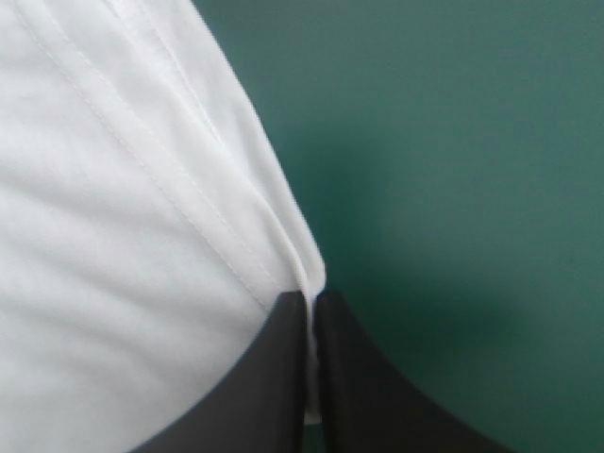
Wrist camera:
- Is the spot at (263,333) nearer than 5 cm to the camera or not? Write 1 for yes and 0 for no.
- 0
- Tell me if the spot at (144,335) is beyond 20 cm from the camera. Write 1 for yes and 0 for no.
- 0
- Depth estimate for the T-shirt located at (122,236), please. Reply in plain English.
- I'd say 11.0 cm.
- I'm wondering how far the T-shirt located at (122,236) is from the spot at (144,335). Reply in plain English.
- Around 2.5 cm, point to point.
